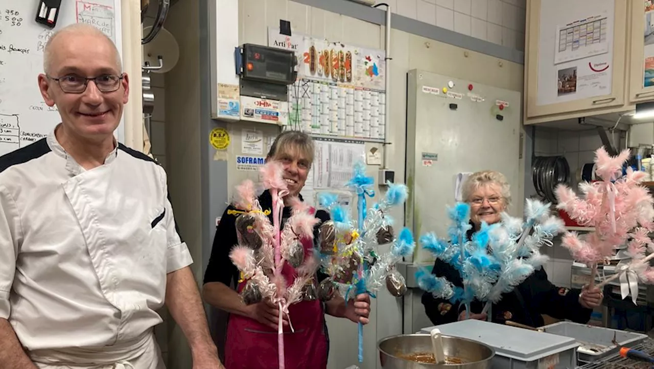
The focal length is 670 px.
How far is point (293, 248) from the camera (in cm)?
150.6
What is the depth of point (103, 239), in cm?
145.3
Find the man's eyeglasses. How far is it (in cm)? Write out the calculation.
Pixel: (83, 82)
Edge pixels: (48, 77), (119, 82)
Size in the image = √((119 − 48)² + (82 − 77)²) = 71 px
True size ≈ 15.0 cm
Distance from the camera = focal length × true size / size in the image = 670 × 15.0 / 71 = 141.5 cm
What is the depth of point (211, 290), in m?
1.913
